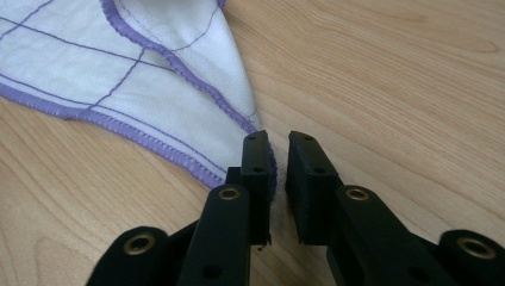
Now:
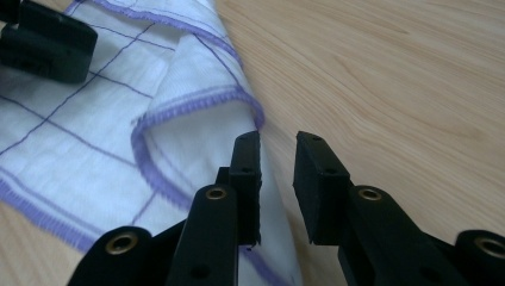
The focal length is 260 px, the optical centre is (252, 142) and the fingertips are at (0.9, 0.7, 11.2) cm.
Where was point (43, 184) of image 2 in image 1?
[20, 71]
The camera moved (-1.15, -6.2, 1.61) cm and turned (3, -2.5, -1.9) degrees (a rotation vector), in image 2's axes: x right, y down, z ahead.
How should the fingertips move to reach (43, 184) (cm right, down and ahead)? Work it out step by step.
In image 1: (20, 71)
Lens distortion: small
With the camera's turn undone = (20, 71) rotated by (-3, 2.5, 1.9) degrees = (45, 81)
Shift in y = 81 - 184 = -103 px
Pixels from centre = 81 - 142 = -61 px
Depth = (focal length * move down - pixels from centre * move ahead) / shift = (260 * (-6.2) - (-61) * 1.61) / (-103) = (-1612 - (-98.21)) / (-103) = -1513.79 / (-103) = 14.7 cm
Right of the camera = (x - centre x) * depth / focal length = (43 - 252) * 14.7 / 260 = -11.8 cm
Down from the camera = (y - centre y) * depth / focal length = (184 - 142) * 14.7 / 260 = 2.4 cm
From the fingertips = (right, down, depth) - fingertips = (-11.8, 2.4, 14.7) - (0.9, 0.7, 11.2) = (-12.7, 1.7, 3.5) cm
Between the fingers? no
